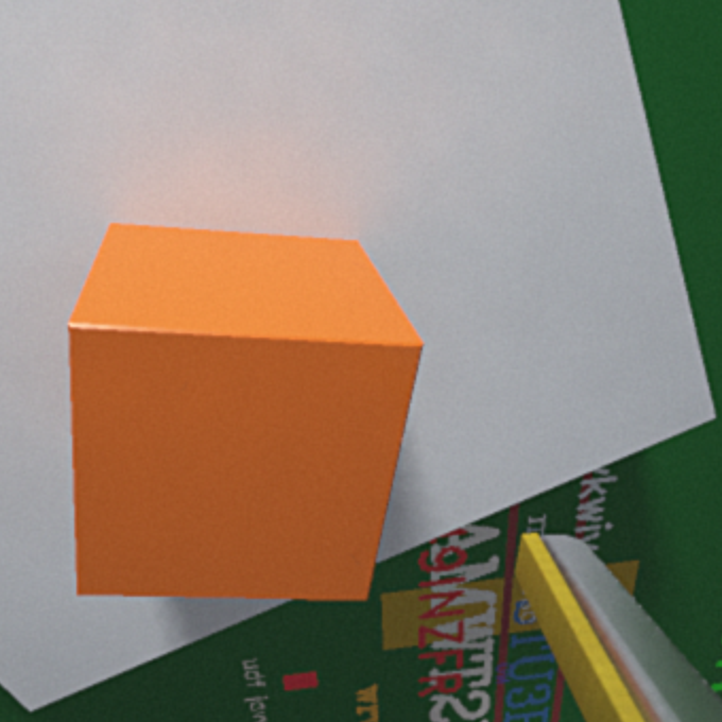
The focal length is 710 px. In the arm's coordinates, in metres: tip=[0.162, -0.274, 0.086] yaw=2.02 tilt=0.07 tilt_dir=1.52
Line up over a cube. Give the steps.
Cube: at (234, 415)
Going straight down, the gripper lands at: (165, 496)
Offset right in the image ≈ 0.011 m
Offset up in the image ≈ 0.014 m
Image right, in the arm's axes = (cos(yaw), sin(yaw)) = (cos(2.02), sin(2.02)) = (-0.434, 0.901)
Image up, in the arm's axes = (-sin(yaw), cos(yaw)) = (-0.901, -0.434)
Move = offset right × image right + offset up × image up = 0.011 × (-0.434, 0.901) + 0.014 × (-0.901, -0.434) = (-0.017, 0.004) m
Target = tip + move = (0.162, -0.274) + (-0.017, 0.004) = (0.145, -0.270) m
Length of the move = √((-0.017)² + 0.004²) = 0.017 m
Lined up before moving (within 0.02 m)? 0.017 < 0.02, so yes
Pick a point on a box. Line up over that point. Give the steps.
Box: at (164, 92)
Going straight down, the gripper lands at: (165, 496)
Offset right in the image ≈ 0.002 m
Offset up in the image ≈ 0.052 m
Image right, in the arm's axes = (cos(yaw), sin(yaw)) = (cos(2.02), sin(2.02)) = (-0.434, 0.901)
Image up, in the arm's axes = (-sin(yaw), cos(yaw)) = (-0.901, -0.434)
Move = offset right × image right + offset up × image up = 0.002 × (-0.434, 0.901) + 0.052 × (-0.901, -0.434) = (-0.048, -0.021) m
Target = tip + move = (0.162, -0.274) + (-0.048, -0.021) = (0.114, -0.295) m
Length of the move = √((-0.048)² + (-0.021)²) = 0.052 m
Lined up before moving (within 0.02 m)? 0.052 ≥ 0.02, so no
